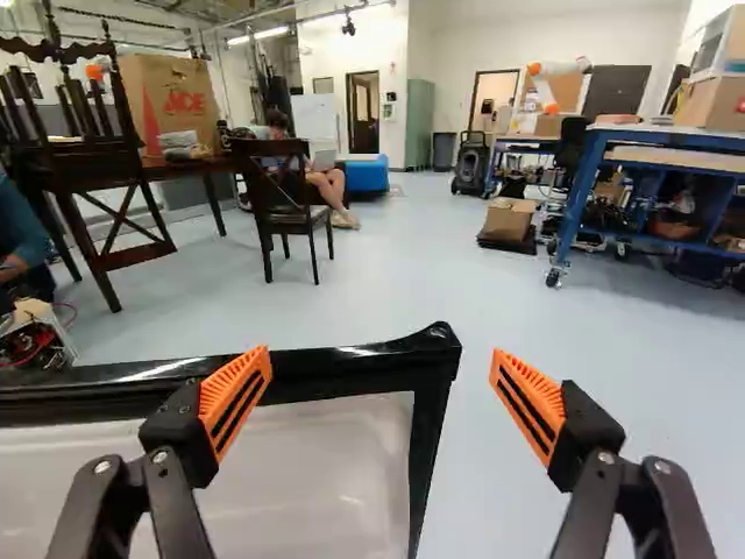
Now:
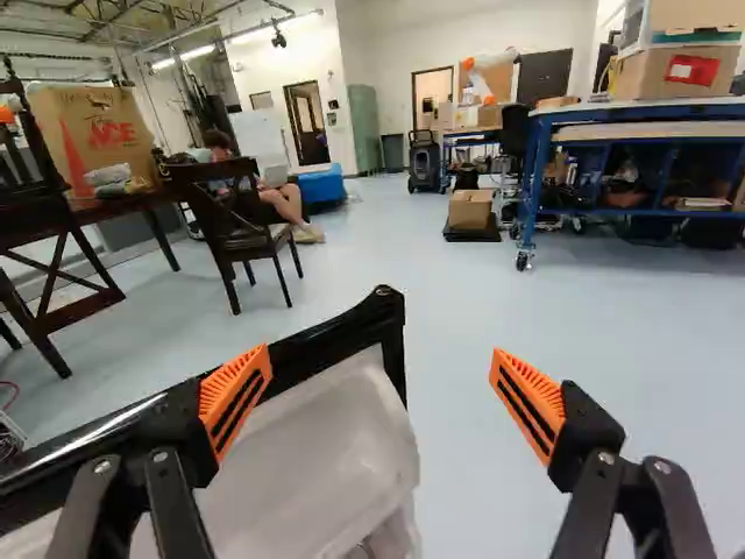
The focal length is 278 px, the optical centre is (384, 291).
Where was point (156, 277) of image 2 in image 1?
[205, 238]
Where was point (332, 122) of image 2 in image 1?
[387, 114]
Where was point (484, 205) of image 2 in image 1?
[525, 216]
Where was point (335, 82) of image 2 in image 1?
[397, 74]
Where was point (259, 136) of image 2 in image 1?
[314, 120]
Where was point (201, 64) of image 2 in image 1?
[273, 44]
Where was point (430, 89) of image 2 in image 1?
[492, 90]
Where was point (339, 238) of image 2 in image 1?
[375, 228]
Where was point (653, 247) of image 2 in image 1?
[699, 286]
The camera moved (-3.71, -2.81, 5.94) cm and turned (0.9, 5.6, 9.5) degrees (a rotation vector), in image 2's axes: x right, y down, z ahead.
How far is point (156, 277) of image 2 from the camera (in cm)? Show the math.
Same point in image 1: (205, 238)
Lens distortion: small
With the camera's turn undone = (205, 238) rotated by (-0.9, -5.6, -9.5) degrees = (158, 274)
Shift in y = 274 - 277 = -3 px, too small to triangulate
Estimated depth ~ 248.8 cm
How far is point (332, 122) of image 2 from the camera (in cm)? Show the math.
Same point in image 1: (387, 114)
Lens distortion: small
With the camera's turn undone = (387, 114) rotated by (-0.9, -5.6, -9.5) degrees = (331, 123)
Shift in x = 331 - 332 = -1 px, too small to triangulate
Estimated depth ~ 602.4 cm
